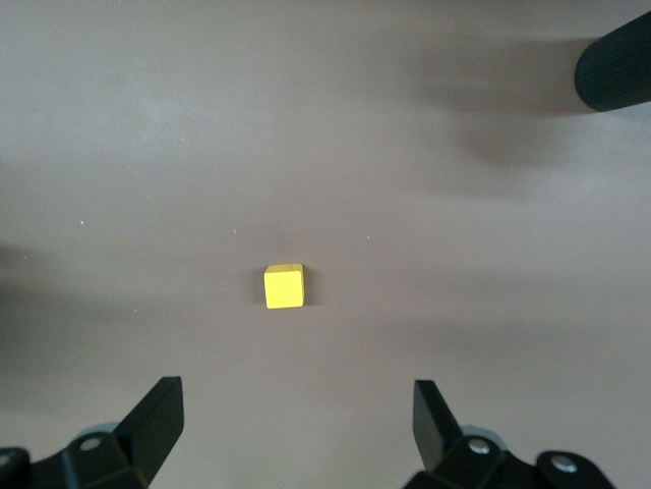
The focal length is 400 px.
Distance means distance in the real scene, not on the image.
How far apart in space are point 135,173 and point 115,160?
33 mm

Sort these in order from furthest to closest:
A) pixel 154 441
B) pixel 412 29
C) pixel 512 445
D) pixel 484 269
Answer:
pixel 512 445
pixel 484 269
pixel 412 29
pixel 154 441

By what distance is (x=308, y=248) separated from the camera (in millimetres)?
567

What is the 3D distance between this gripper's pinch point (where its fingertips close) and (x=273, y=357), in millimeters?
451

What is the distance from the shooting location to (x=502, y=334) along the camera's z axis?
0.586m

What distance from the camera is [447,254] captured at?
0.567 meters

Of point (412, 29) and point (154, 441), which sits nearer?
point (154, 441)

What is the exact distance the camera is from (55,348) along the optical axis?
597 mm

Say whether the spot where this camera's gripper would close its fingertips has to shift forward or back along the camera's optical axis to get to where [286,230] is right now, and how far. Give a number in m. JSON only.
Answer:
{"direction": "forward", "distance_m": 0.400}

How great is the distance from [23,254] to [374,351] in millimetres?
538

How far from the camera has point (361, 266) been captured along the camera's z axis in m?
0.571

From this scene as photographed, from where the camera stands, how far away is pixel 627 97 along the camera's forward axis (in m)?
0.446

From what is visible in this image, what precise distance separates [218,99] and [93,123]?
0.585 ft

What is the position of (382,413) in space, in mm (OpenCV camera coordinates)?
(86, 259, 610)

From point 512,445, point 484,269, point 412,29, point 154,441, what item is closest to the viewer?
point 154,441

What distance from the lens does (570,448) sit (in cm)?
61.7

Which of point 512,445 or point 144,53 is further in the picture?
point 512,445

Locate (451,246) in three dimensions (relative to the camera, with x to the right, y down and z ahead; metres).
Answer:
(0.177, 0.000, 0.565)

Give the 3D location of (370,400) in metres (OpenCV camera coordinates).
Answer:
(0.066, 0.239, 0.607)

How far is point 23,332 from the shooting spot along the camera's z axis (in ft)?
1.944

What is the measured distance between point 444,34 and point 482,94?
0.094m

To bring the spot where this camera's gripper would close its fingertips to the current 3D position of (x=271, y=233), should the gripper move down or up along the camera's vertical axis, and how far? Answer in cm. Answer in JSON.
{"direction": "up", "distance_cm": 7.7}

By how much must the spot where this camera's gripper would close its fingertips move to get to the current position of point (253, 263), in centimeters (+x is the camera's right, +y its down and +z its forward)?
(-9.7, -3.5, 40.8)

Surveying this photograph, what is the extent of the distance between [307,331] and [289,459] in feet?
0.721

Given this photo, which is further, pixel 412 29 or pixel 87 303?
pixel 87 303

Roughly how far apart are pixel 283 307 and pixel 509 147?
0.380m

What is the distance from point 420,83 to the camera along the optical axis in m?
0.528
